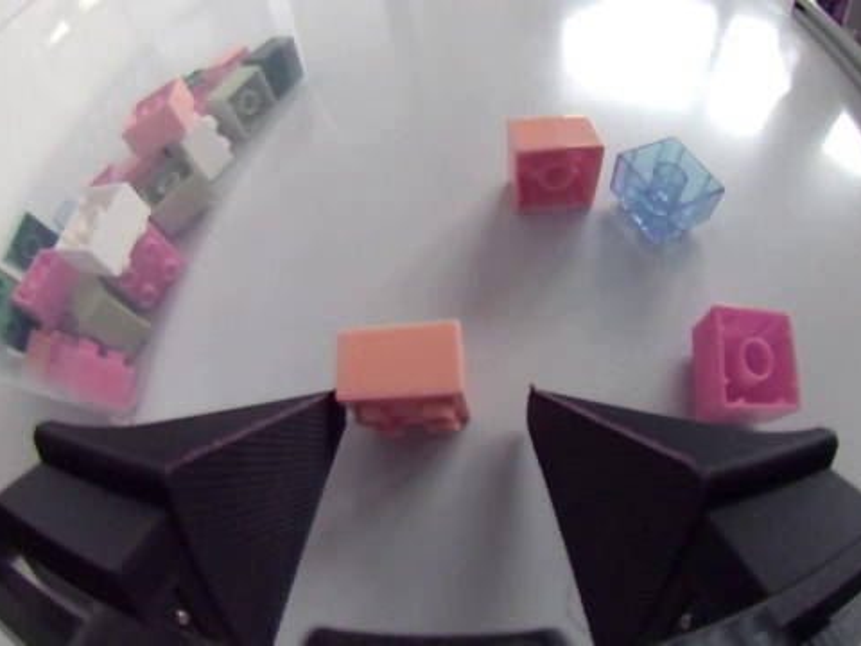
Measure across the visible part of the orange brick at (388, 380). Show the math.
True size ≈ 3.0 cm
Endpoints: (337, 385), (464, 375)
Apparent size = √((464 − 337)² + (385 − 375)²) = 127 px
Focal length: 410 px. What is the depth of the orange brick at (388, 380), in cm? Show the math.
Distance from the camera = focal length × true size ÷ apparent size = 410 × 3.0 ÷ 127 = 9.7 cm
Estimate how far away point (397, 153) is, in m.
0.18
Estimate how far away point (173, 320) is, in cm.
15.3
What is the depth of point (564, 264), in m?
0.14
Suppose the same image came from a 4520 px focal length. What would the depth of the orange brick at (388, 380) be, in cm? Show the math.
Distance from the camera = focal length × true size ÷ apparent size = 4520 × 3.0 ÷ 127 = 106.8 cm
